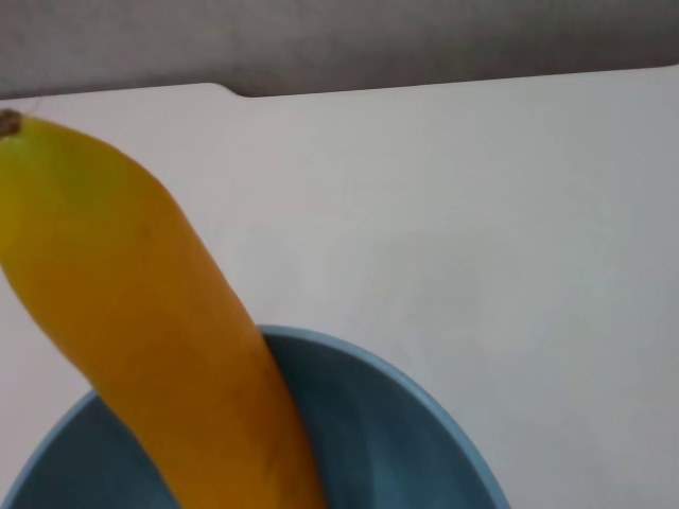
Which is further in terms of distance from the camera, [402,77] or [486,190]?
[402,77]

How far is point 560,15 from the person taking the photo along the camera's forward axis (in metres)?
0.430

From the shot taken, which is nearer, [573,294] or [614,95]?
[573,294]

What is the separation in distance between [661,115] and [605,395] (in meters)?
0.184

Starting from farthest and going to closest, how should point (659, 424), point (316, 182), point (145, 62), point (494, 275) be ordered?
point (145, 62) → point (316, 182) → point (494, 275) → point (659, 424)

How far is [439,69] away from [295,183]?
149 mm

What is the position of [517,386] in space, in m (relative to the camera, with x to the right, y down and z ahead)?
(0.078, 0.060, 0.297)

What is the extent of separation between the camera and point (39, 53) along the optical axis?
58.3 cm

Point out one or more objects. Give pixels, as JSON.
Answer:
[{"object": "banana", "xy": [159, 318]}, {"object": "bowl", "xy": [403, 436]}]

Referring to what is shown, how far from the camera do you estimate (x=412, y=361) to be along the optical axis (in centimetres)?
32.1

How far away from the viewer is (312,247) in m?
0.390

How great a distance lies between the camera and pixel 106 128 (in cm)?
55.3

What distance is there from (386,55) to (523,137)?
14.3 cm

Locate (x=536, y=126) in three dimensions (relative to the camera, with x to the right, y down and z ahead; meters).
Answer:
(0.118, -0.080, 0.401)

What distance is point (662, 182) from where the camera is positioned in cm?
34.8

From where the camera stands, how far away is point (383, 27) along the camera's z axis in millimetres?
468

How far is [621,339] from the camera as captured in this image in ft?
0.980

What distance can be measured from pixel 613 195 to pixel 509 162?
0.064 metres
